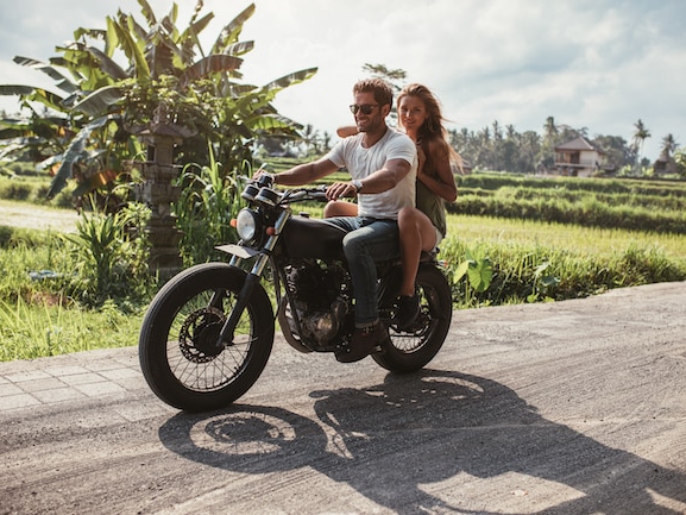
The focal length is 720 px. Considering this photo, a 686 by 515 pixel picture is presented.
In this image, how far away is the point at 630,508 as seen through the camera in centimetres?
273

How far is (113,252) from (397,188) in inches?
185

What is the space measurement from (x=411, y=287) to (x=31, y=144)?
1009 cm

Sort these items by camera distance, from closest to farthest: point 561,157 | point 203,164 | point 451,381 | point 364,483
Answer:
1. point 364,483
2. point 451,381
3. point 203,164
4. point 561,157

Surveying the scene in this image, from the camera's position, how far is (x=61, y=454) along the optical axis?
3040mm

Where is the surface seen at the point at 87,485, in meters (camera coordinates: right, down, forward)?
(-0.98, 0.87, 2.76)

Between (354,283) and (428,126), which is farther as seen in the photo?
(428,126)

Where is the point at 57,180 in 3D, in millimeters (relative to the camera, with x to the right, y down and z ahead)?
(-3757, -1018, 9523)

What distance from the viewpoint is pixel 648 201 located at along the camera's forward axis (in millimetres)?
25940

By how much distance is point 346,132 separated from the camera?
4610 millimetres

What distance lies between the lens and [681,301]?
25.8 ft

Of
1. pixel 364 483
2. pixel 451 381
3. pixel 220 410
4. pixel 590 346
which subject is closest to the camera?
pixel 364 483

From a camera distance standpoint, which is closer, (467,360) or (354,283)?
(354,283)

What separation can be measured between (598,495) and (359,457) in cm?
99

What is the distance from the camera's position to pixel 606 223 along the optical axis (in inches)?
797

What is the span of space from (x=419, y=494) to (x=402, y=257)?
151 centimetres

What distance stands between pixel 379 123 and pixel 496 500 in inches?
79.9

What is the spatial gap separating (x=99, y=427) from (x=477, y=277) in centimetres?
558

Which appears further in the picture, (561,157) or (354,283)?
(561,157)

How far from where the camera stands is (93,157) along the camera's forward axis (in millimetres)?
10458

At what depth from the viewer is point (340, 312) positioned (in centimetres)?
376

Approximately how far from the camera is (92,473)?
9.40 feet

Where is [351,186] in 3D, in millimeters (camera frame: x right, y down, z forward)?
(39, -331, 3332)
